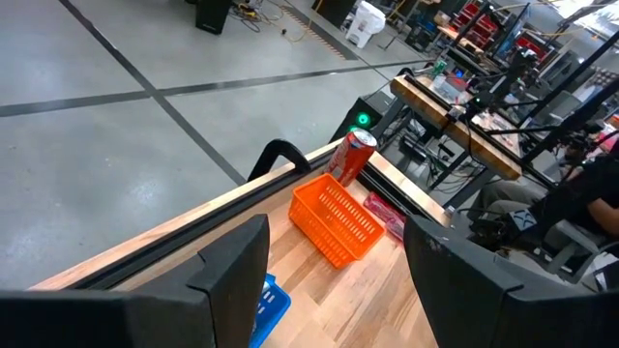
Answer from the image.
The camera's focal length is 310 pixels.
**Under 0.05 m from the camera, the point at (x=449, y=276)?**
Nope.

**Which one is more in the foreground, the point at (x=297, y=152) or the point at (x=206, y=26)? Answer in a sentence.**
Depth-wise, of the point at (x=297, y=152) and the point at (x=206, y=26), the nearer is the point at (x=297, y=152).

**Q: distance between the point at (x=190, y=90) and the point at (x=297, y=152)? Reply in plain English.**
Straight-line distance, the point at (x=190, y=90) to the point at (x=297, y=152): 1.89 m.

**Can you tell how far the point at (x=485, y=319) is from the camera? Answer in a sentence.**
From the viewpoint of this photo, the point at (x=485, y=319) is 0.06 m away.

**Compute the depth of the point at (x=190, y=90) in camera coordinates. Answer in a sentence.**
The point at (x=190, y=90) has a depth from the camera of 2.21 m.

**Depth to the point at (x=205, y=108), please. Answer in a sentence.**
The point at (x=205, y=108) appears at a camera distance of 2.15 m.

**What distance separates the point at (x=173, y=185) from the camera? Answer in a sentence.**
The camera is separated from the point at (x=173, y=185) by 1.57 m.

